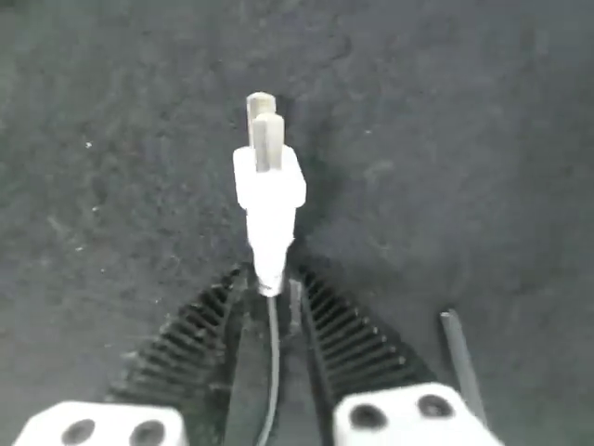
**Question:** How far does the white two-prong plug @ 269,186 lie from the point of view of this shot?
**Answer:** roughly 9.3 cm

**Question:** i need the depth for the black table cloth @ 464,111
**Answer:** roughly 10.4 cm

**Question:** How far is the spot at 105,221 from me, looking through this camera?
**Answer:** roughly 11.9 cm

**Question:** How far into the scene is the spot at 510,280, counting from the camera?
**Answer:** roughly 12.6 cm

